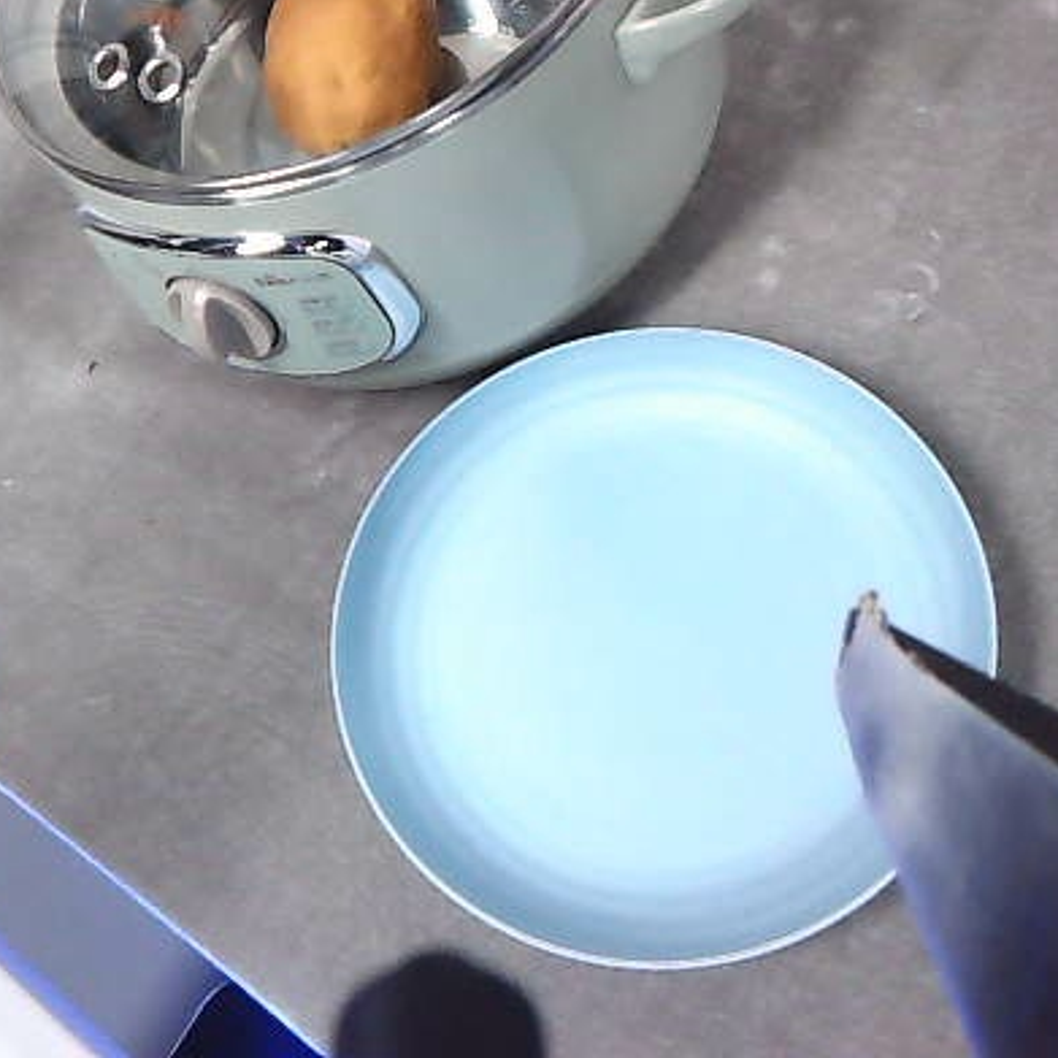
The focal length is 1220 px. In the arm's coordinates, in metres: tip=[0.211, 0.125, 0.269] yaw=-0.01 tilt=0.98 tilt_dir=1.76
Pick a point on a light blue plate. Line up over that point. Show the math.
Light blue plate: at (610, 564)
Going straight down, the gripper lands at: (672, 989)
Error right in the image ≈ -0.004 m
Error up in the image ≈ 0.127 m
Image right, in the arm's axes = (cos(yaw), sin(yaw)) = (cos(-0.01), sin(-0.01)) = (1.000, -0.010)
Image up, in the arm's axes = (-sin(yaw), cos(yaw)) = (0.010, 1.000)
Move = error right * image right + error up * image up = -0.004 * (1.000, -0.010) + 0.127 * (0.010, 1.000) = (-0.003, 0.127) m
New position = tip + move = (0.211, 0.125) + (-0.003, 0.127) = (0.208, 0.252) m
Distance to move = sqrt((-0.003)^2 + 0.127^2) = 0.127 m
Lined up to begin with (within 0.02 m)? 0.127 >= 0.02, so no
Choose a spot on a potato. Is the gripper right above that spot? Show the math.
Potato: at (353, 31)
Going straight down, the gripper lands at: (672, 989)
Error right in the image ≈ -0.065 m
Error up in the image ≈ 0.289 m
Image right, in the arm's axes = (cos(yaw), sin(yaw)) = (cos(-0.01), sin(-0.01)) = (1.000, -0.010)
Image up, in the arm's axes = (-sin(yaw), cos(yaw)) = (0.010, 1.000)
Move = error right * image right + error up * image up = -0.065 * (1.000, -0.010) + 0.289 * (0.010, 1.000) = (-0.062, 0.290) m
New position = tip + move = (0.211, 0.125) + (-0.062, 0.290) = (0.149, 0.415) m
Distance to move = sqrt((-0.062)^2 + 0.290^2) = 0.297 m
Lined up (within 0.02 m)? 0.297 >= 0.02, so no
